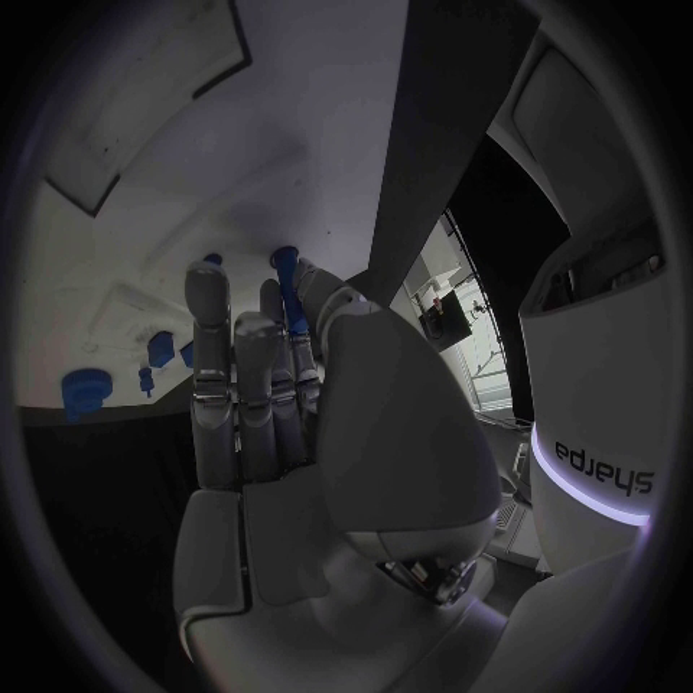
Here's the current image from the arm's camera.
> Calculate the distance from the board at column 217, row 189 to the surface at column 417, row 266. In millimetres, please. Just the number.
1597
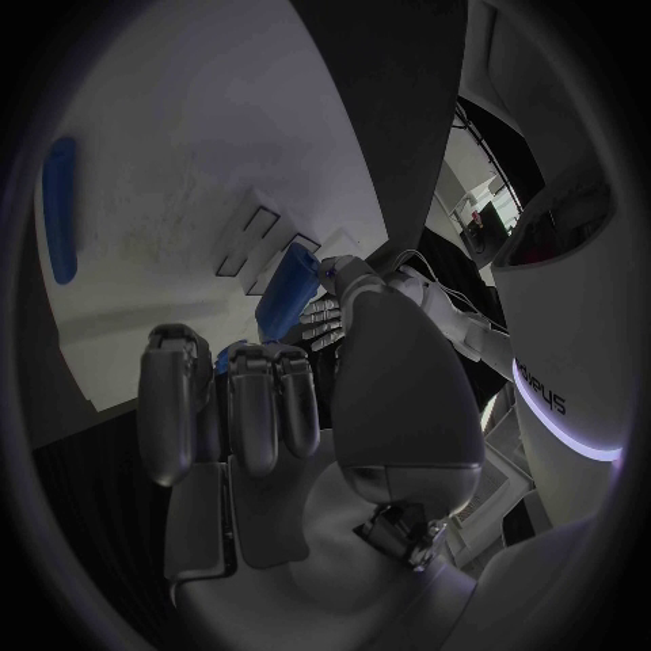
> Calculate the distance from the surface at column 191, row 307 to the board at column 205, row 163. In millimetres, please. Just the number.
107
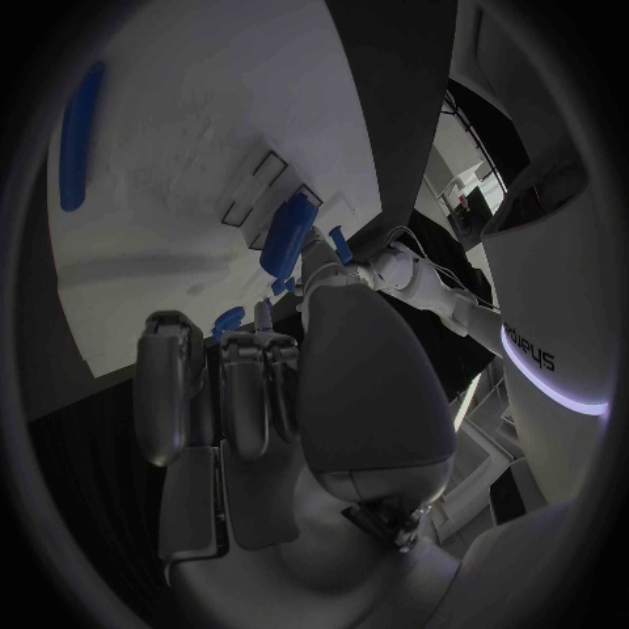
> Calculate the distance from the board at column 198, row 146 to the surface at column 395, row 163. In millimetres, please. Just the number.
227
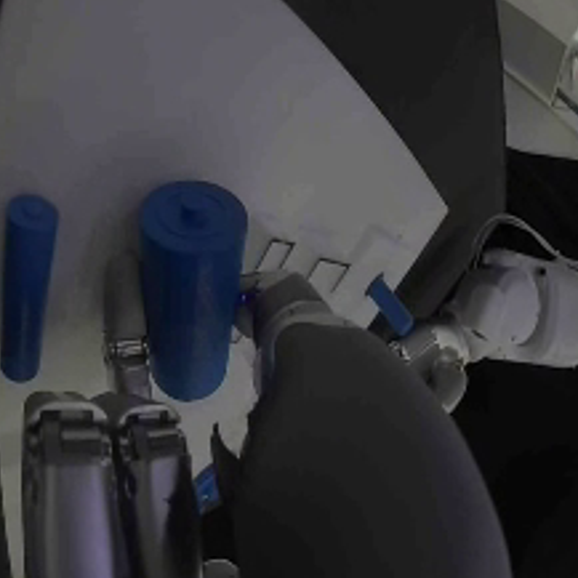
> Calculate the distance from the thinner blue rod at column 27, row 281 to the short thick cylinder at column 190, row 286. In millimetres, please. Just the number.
48
